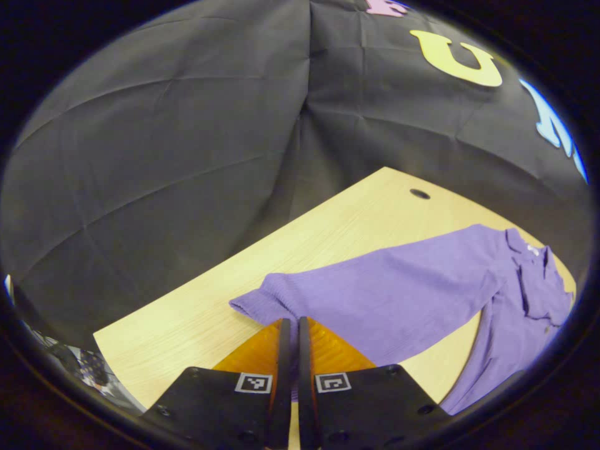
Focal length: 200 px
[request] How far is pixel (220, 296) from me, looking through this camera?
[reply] It's about 18.0 cm away.
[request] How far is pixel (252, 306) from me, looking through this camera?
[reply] It's about 14.8 cm away.
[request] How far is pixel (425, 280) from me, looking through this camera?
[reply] It's about 18.7 cm away.
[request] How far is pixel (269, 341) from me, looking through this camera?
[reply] It's about 9.4 cm away.
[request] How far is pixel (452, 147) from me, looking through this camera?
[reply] It's about 45.0 cm away.
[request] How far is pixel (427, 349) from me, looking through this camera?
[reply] It's about 12.4 cm away.
